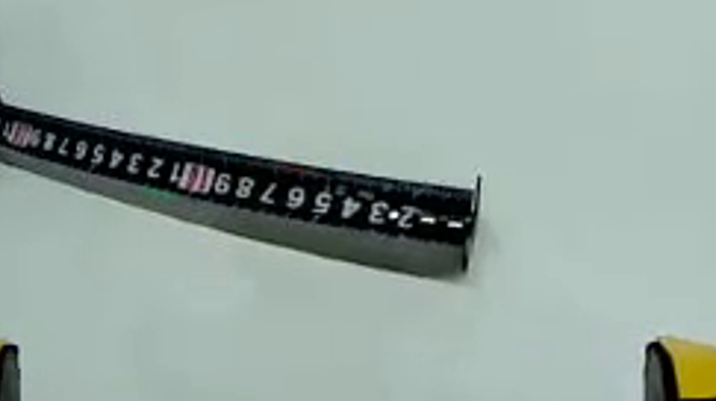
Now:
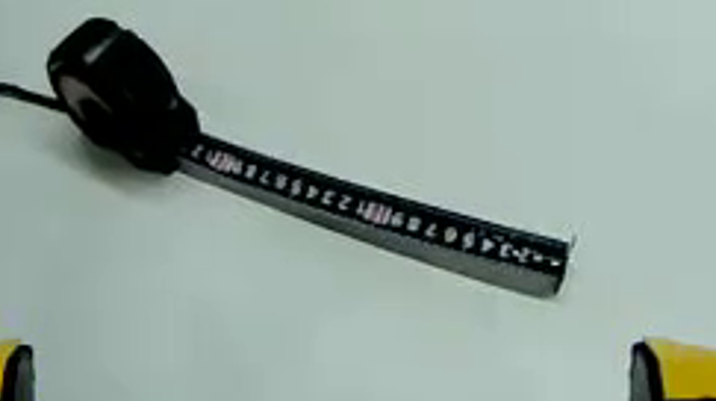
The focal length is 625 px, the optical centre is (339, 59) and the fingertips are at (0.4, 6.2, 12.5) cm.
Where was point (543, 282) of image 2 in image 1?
[435, 254]
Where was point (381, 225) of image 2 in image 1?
[201, 194]
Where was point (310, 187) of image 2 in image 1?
[114, 152]
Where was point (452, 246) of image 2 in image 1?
[298, 214]
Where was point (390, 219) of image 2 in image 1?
[213, 184]
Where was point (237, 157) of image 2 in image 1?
[34, 126]
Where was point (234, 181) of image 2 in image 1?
[32, 157]
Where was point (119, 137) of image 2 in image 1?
out of view
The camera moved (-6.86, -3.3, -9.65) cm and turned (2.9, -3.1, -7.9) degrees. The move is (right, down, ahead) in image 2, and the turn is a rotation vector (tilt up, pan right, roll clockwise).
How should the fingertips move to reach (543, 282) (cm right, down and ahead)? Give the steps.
Match in image 1: (435, 254)
Lens distortion: too large to triangulate
Estimated depth ~ 28.4 cm
Right of the camera ~ 10.1 cm
Down from the camera ~ 11.1 cm
From the fingertips = (right, down, depth) - fingertips = (10.1, 11.1, 28.4) - (0.4, 6.2, 12.5) = (9.7, 4.9, 15.9) cm
Between the fingers? no
